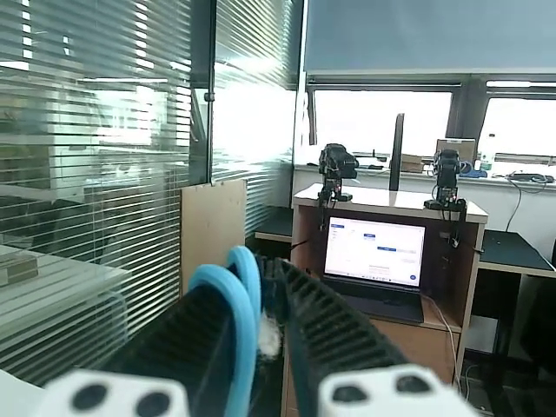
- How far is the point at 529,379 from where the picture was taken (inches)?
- Roughly 74.9 inches.
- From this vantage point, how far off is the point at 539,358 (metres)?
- It's 1.741 metres away.
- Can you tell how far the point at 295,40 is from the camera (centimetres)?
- About 196.7 centimetres.
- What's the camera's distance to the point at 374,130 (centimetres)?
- The camera is 217.9 centimetres from the point at 374,130.
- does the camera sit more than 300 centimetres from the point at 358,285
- No.
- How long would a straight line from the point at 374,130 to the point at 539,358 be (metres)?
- About 1.342 metres, straight-line.
